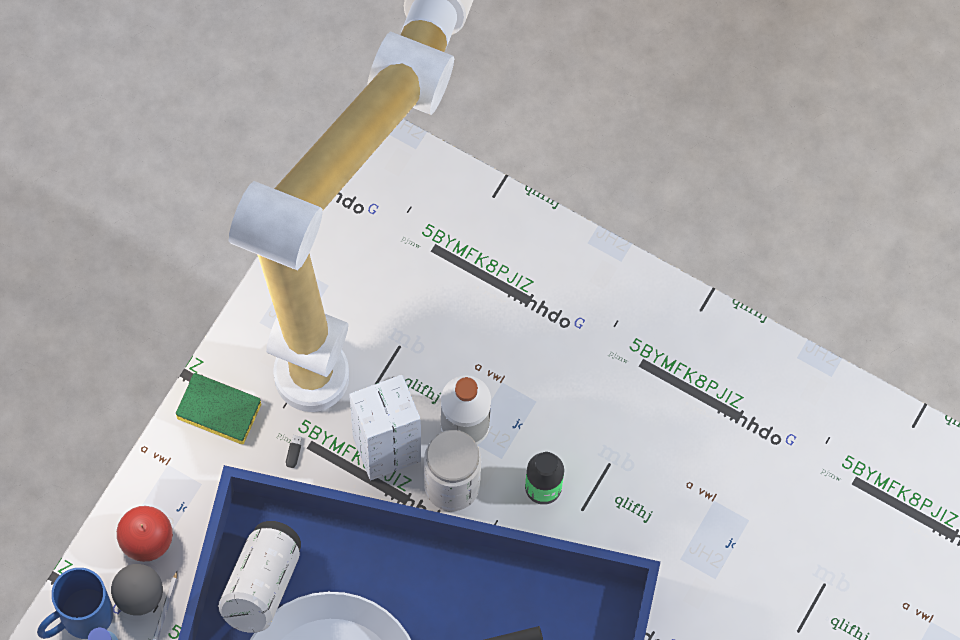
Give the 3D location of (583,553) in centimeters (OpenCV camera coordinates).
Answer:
(13.8, 31.1, 412.1)

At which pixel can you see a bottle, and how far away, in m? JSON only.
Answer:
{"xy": [466, 407], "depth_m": 4.119}

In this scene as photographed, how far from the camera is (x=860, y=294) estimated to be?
5.32 meters

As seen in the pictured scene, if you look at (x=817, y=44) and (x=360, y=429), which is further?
(x=817, y=44)

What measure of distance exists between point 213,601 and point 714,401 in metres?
0.74

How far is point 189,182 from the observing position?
5.37 metres

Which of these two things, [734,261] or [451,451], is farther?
[734,261]

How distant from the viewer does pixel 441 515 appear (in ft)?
13.57

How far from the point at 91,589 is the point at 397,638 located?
0.42 meters

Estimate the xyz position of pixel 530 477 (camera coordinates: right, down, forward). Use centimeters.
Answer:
(6.8, 21.1, 414.4)

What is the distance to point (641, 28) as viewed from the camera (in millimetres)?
5477

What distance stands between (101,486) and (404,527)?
1.12 metres

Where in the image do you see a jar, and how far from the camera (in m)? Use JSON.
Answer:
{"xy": [260, 577], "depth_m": 4.060}

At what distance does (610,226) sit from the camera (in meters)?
5.35

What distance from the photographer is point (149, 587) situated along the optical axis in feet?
13.48

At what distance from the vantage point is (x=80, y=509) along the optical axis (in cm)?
517.1

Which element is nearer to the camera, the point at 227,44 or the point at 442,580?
the point at 442,580

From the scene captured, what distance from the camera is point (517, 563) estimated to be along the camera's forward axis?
13.744 feet

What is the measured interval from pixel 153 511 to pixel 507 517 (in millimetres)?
480
